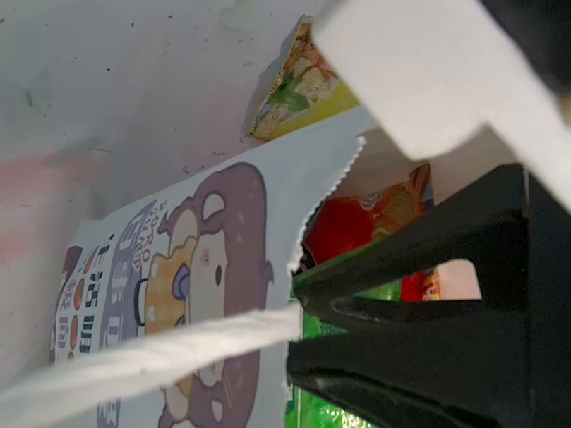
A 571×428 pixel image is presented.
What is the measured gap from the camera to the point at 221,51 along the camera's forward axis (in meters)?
0.426

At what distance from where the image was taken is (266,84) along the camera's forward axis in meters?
0.422

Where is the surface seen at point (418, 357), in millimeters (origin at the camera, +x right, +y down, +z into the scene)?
(31, 31, 113)

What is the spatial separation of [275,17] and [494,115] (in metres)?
0.410

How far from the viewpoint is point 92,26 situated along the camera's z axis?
417mm

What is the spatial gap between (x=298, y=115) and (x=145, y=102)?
13.6cm

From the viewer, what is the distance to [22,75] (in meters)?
0.400

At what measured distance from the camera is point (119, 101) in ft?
1.326

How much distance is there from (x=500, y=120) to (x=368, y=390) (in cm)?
10.0

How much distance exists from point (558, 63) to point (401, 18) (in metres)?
0.020

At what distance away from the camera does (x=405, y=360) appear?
115mm

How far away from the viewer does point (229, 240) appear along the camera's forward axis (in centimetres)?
13.5

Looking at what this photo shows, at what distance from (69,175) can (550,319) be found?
1.223 feet

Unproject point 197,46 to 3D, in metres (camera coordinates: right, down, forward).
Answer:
(-0.081, -0.142, 0.425)

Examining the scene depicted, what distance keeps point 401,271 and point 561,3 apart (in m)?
0.094

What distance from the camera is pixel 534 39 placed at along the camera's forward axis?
0.191 ft

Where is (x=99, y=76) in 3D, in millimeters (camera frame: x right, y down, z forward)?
(-165, -112, 407)

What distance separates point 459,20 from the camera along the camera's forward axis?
0.059m
